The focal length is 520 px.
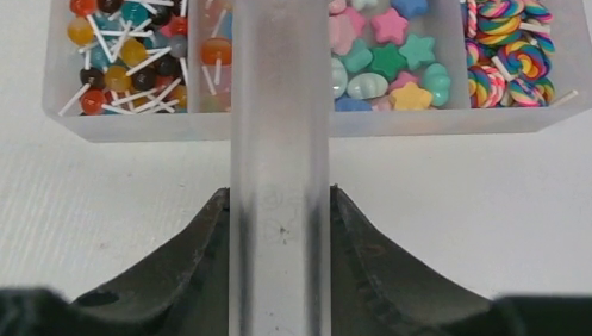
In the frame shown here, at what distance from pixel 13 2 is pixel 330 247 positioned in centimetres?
30.4

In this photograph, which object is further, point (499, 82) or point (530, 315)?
point (499, 82)

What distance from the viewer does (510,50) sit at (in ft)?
1.003

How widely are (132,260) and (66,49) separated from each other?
0.411 feet

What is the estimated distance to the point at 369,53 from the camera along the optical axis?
0.307 metres

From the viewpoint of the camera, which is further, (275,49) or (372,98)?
(372,98)

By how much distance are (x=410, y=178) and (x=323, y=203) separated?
20.0 centimetres

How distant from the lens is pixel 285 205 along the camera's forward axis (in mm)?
127

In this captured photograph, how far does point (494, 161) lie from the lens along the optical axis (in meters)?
0.323

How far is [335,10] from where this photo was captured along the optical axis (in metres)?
0.301

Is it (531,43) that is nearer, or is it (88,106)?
(88,106)

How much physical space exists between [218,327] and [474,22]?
0.887ft

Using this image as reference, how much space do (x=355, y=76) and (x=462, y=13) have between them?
76 mm

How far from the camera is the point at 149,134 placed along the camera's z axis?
0.967 ft

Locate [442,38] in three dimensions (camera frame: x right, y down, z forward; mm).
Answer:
(86, -76, 300)

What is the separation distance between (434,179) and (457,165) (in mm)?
18

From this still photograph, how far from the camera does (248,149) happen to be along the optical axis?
130 millimetres

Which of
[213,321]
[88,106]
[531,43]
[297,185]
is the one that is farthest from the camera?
[531,43]

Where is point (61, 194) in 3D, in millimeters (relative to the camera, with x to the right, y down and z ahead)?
(-139, 16, 303)

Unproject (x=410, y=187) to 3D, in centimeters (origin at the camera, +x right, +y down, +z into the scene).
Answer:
(7.0, 1.2, 31.7)

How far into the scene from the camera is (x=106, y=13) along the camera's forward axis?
11.42 inches

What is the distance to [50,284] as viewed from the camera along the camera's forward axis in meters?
0.295

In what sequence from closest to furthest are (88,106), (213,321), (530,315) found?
(530,315), (213,321), (88,106)
